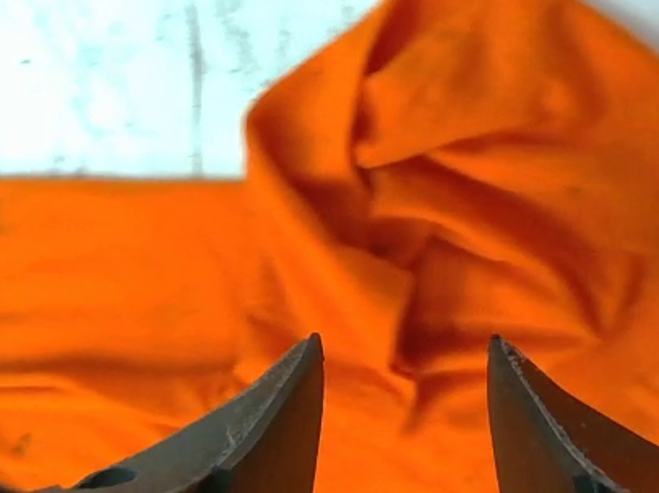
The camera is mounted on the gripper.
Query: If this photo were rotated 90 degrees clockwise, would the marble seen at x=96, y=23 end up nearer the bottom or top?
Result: top
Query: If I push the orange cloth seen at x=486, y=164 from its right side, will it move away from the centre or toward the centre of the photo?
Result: toward the centre
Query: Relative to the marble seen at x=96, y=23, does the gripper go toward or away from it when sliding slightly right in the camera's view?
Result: away from
